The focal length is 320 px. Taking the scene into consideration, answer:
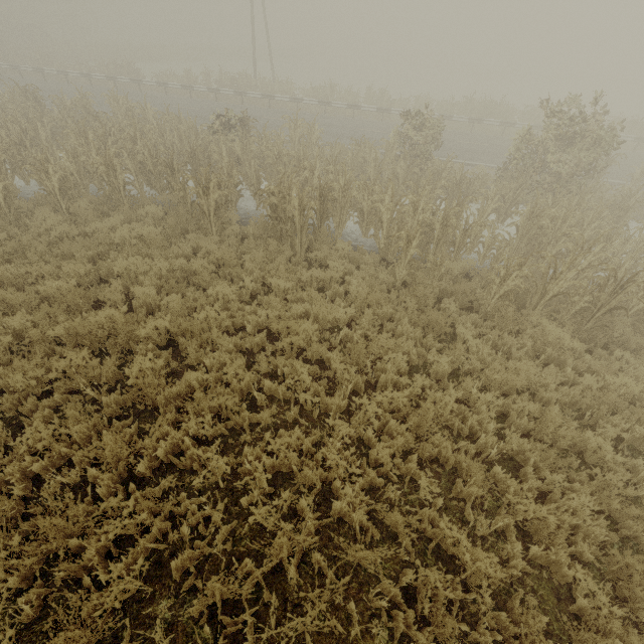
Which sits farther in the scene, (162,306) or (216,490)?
(162,306)

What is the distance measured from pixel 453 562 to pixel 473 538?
1.41ft

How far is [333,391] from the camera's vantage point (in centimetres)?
569

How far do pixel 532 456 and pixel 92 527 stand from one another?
5867 mm

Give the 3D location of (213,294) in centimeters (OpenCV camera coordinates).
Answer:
(-228, -58, 679)

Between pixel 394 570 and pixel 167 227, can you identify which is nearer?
pixel 394 570

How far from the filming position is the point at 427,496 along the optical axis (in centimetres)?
425

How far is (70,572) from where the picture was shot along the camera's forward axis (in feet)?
11.3

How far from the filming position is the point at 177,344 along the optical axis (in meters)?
6.25

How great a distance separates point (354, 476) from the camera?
4.63m

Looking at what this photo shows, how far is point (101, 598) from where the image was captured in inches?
132

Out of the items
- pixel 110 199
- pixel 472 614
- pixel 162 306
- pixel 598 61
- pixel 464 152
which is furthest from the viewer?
pixel 598 61

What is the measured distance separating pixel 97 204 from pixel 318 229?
6552 millimetres

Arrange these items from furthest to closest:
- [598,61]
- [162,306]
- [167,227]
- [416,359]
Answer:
[598,61] → [167,227] → [162,306] → [416,359]

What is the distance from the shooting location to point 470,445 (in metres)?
4.88

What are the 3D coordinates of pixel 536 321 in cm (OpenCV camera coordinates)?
(447, -1, 670)

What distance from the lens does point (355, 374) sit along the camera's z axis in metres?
5.58

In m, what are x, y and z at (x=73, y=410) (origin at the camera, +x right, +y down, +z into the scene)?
(-3.88, 1.38, 5.04)

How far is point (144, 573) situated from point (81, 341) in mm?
4013

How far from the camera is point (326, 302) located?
23.6 ft

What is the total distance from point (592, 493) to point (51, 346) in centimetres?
901

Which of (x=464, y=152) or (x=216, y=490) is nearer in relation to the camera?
(x=216, y=490)
